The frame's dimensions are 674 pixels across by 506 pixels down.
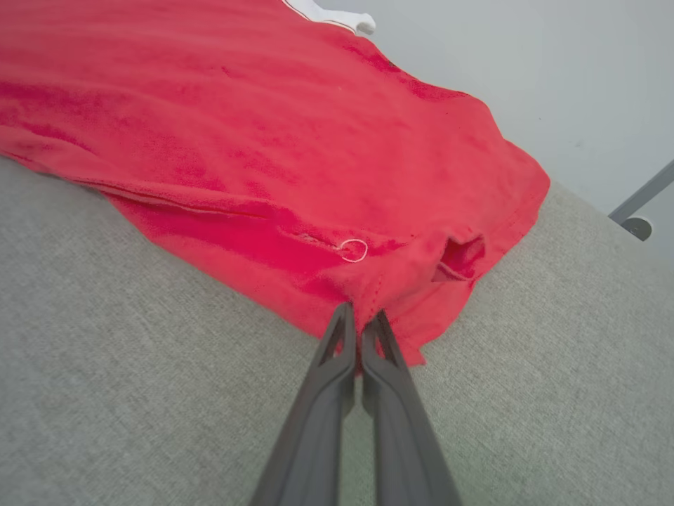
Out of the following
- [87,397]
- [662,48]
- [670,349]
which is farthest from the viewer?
[662,48]

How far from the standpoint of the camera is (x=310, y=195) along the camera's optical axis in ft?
0.627

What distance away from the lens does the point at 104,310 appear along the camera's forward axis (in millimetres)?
158

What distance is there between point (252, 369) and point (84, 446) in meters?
0.067

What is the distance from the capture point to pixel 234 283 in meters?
0.167

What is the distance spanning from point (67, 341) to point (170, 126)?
12.1cm

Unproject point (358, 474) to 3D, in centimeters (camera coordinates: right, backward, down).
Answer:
(0.9, -13.9, 8.9)

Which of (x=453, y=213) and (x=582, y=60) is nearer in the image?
(x=453, y=213)

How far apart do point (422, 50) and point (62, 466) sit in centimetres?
59.1

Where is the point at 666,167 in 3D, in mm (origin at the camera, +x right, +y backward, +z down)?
(434, -425, -113)

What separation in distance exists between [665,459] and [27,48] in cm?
44.0

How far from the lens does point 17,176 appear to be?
0.605 feet

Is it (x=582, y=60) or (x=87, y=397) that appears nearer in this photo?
(x=87, y=397)

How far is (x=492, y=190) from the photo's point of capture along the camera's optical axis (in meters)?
0.211

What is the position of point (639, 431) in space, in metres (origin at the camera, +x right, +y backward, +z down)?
(0.161, -0.172, 0.095)

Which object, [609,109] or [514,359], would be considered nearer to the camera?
[514,359]

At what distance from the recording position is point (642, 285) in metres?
0.239

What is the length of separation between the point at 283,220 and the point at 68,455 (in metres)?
0.126

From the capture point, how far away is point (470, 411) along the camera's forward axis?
16.2 cm

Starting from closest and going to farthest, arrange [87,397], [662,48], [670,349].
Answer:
1. [87,397]
2. [670,349]
3. [662,48]

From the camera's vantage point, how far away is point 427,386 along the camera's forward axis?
6.50 inches

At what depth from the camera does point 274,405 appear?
0.149 m

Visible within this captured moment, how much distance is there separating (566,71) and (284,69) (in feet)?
1.282
